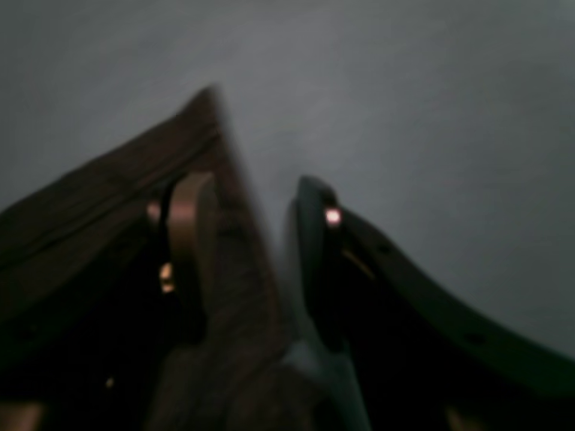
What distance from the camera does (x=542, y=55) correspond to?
0.357 feet

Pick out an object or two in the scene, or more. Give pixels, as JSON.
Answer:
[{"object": "sleeve hem", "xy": [109, 203]}]

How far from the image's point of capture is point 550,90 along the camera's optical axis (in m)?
0.107

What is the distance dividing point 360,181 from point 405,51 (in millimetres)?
50

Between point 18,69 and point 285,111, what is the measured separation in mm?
175

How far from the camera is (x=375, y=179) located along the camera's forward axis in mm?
116

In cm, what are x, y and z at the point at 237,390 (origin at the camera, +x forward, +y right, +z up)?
(10.3, -1.6, -5.6)

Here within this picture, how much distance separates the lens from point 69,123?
0.528 ft

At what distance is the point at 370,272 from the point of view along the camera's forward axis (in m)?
0.076

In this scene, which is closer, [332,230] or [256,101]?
[332,230]

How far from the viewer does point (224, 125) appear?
13.5cm

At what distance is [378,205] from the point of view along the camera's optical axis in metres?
0.114

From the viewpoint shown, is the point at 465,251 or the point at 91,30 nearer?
the point at 465,251

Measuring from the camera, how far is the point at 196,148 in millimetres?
137

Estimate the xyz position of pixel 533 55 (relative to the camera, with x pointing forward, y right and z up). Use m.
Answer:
(0.109, 0.076, 0.050)

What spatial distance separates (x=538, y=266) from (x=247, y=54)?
0.127 meters

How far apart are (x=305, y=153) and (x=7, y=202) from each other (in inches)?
6.46
